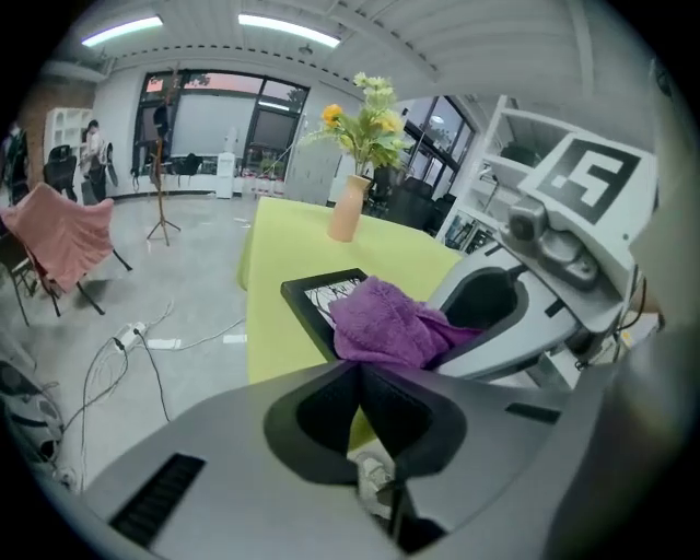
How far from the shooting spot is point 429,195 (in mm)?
1666

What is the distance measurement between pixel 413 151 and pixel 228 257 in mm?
5538

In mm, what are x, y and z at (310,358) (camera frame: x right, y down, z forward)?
(-34, 64, 123)

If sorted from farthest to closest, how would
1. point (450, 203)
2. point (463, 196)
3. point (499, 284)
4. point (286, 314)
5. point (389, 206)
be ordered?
point (450, 203)
point (389, 206)
point (463, 196)
point (286, 314)
point (499, 284)

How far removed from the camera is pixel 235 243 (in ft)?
5.126

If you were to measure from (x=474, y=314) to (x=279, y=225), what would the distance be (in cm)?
33.8

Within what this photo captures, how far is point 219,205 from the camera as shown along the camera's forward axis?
223.6 centimetres

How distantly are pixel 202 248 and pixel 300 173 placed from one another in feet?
7.872

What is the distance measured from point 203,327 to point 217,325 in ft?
0.274

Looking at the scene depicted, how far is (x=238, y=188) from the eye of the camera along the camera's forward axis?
8.961ft

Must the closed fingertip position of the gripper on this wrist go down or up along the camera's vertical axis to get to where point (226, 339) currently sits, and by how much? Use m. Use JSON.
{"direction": "down", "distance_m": 0.311}

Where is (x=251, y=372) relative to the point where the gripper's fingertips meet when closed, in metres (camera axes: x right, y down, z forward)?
(-0.080, 0.014, -0.012)

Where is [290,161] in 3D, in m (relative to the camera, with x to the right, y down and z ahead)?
(-1.325, -2.512, 2.971)

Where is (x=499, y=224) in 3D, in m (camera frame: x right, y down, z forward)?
(0.940, -0.346, 0.824)

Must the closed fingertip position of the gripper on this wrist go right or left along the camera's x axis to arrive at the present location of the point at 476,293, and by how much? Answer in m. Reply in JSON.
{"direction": "right", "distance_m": 0.090}

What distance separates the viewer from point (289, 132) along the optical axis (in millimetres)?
2749

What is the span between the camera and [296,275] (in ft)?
0.661

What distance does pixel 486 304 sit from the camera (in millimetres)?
109

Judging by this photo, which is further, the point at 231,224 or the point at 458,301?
the point at 231,224

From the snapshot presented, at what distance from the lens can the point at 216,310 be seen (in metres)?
0.911

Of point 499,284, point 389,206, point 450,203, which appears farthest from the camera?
point 450,203

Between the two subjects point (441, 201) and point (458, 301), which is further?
point (441, 201)

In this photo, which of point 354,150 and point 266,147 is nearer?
point 354,150

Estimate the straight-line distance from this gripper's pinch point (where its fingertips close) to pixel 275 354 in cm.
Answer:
6.9

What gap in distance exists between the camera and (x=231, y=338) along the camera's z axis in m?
0.832

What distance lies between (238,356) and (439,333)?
1043 millimetres

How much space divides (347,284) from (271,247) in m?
0.131
